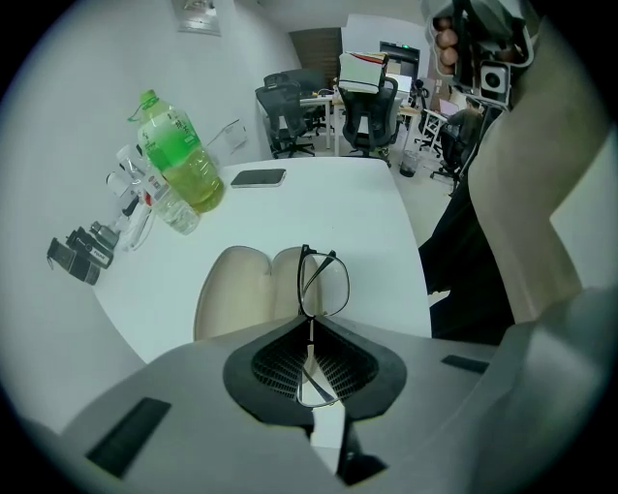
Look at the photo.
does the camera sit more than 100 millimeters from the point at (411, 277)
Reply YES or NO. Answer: YES.
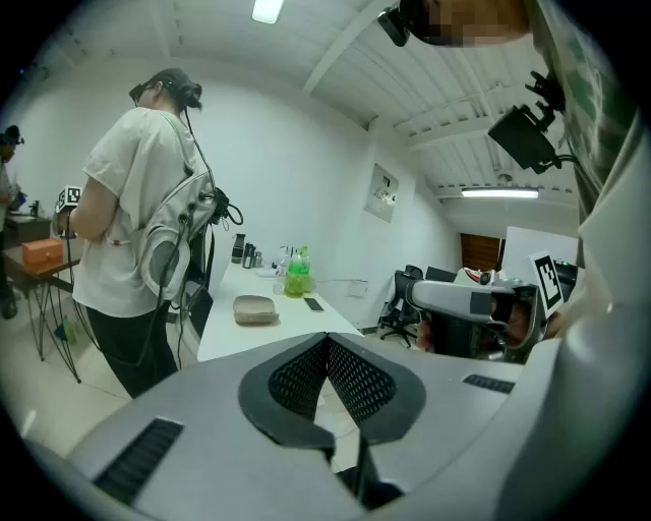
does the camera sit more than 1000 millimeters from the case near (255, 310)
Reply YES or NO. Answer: NO.
